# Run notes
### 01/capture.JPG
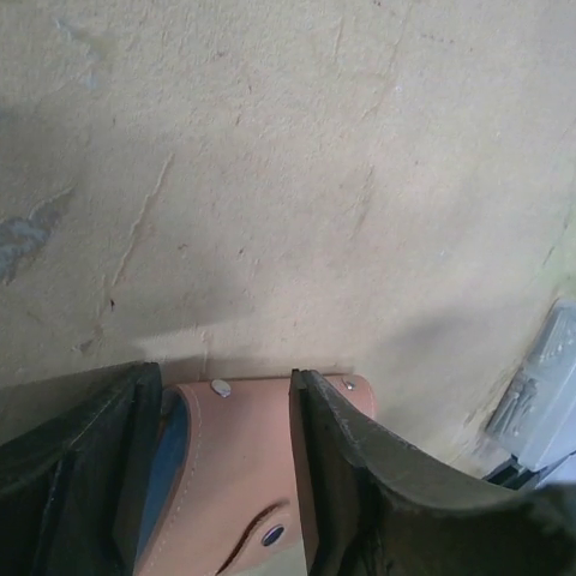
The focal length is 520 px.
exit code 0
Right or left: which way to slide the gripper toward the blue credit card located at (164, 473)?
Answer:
Left.
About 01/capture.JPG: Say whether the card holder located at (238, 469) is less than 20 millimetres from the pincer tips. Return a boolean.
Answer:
False
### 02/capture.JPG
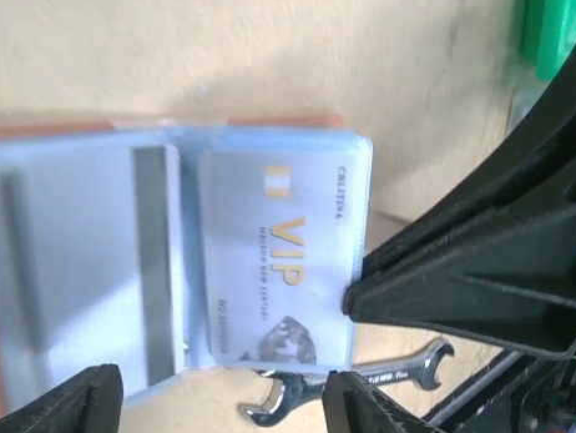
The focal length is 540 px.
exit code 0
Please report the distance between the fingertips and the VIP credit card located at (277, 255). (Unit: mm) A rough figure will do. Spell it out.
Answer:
Fifty-nine millimetres.
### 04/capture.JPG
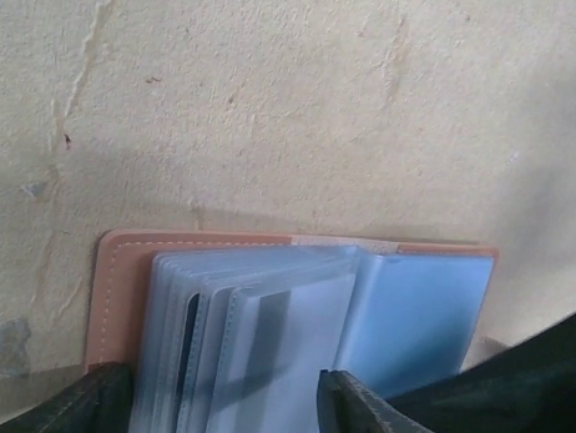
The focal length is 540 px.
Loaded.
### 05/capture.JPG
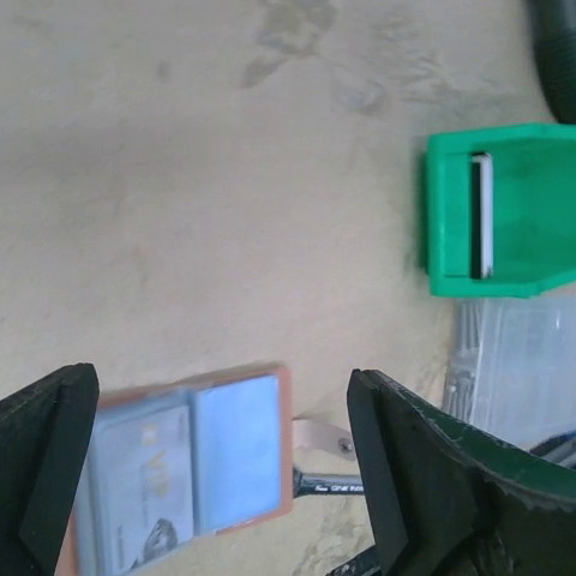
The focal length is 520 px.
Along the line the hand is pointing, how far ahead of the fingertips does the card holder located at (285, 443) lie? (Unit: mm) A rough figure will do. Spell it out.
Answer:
Seventy-six millimetres.
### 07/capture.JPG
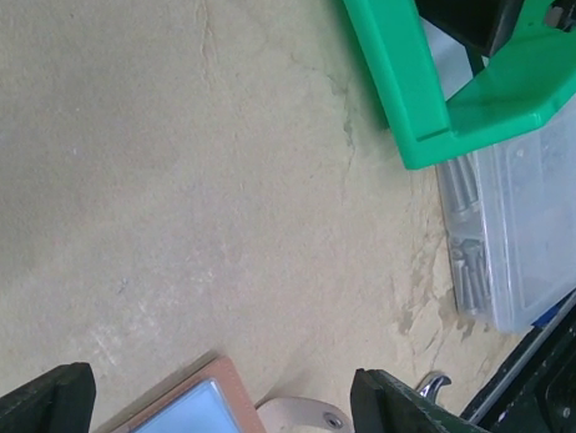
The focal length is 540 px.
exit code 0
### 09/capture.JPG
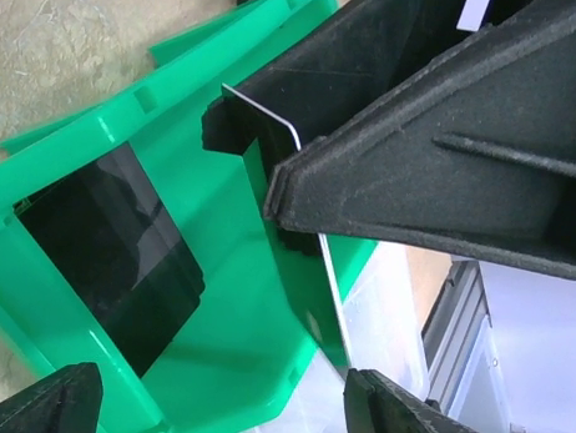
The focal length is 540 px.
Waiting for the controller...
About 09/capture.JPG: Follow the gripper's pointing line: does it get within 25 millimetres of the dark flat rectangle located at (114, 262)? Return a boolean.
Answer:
False
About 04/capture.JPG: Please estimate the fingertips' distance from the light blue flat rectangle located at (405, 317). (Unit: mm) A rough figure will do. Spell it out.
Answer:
Seventy-six millimetres.
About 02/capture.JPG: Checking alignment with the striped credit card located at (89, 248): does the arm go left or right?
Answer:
Left.
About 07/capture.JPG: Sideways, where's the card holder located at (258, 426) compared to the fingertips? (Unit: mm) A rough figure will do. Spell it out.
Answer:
Right by twelve millimetres.
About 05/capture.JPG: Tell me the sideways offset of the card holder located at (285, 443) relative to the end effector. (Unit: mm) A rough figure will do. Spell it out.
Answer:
Right by thirty-three millimetres.
